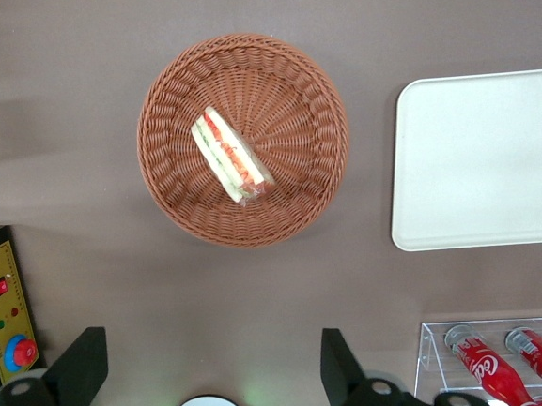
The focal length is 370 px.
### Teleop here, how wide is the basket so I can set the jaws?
~28.7 cm

